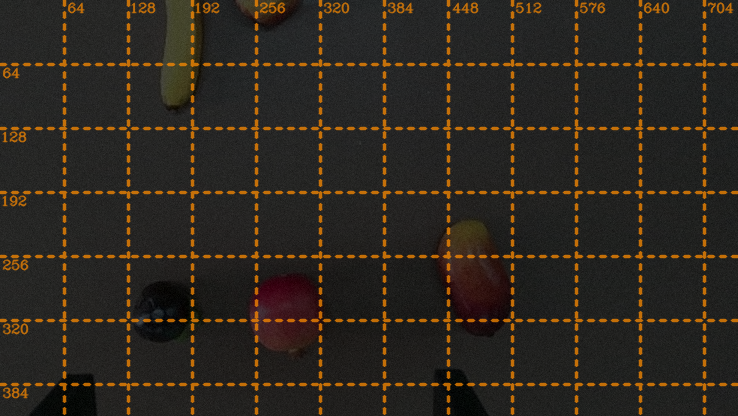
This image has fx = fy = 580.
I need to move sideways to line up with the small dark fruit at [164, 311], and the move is 13.2 cm to the left.
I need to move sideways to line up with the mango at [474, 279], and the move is 17.8 cm to the right.
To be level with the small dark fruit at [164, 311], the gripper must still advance 40.7 cm.
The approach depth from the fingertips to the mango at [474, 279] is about 40.0 cm.
